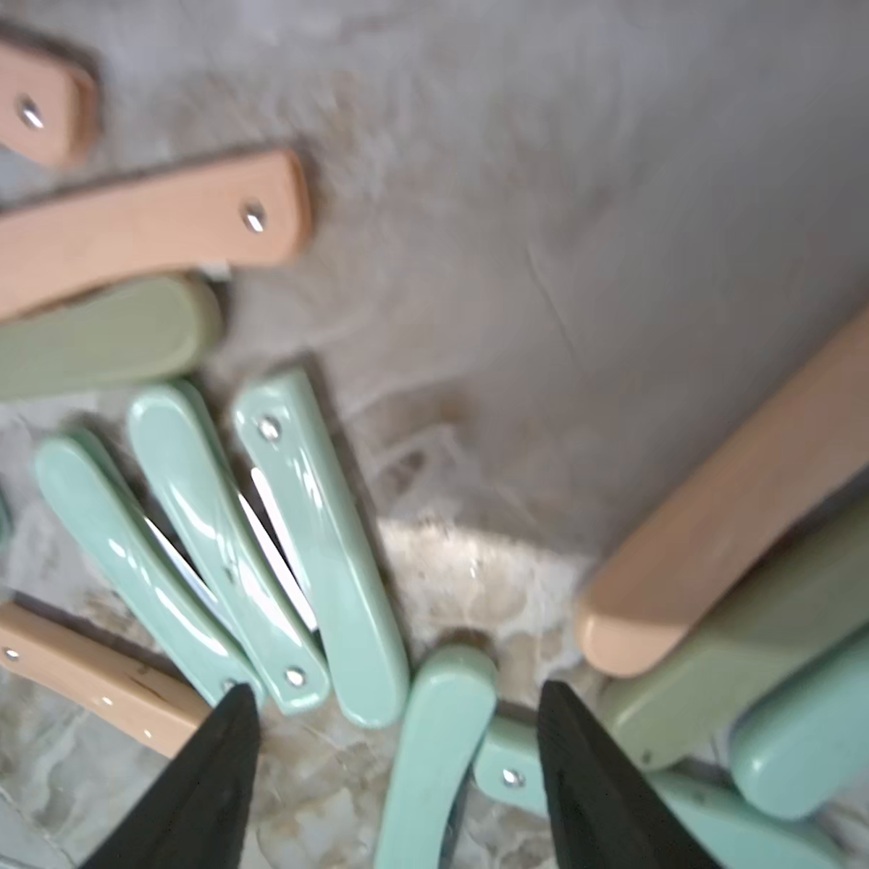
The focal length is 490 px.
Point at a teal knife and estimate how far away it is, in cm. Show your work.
Position in the image: (171, 429)
Opposite edges: (149, 388), (302, 710)
Size in the image = √((302 − 149)² + (710 − 388)²) = 357 px
True size ≈ 9.6 cm
Depth = focal length × true size / size in the image = 490 × 9.6 / 357 = 13.2 cm
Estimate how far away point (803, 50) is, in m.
0.089
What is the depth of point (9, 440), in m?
0.149
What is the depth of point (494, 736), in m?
0.135
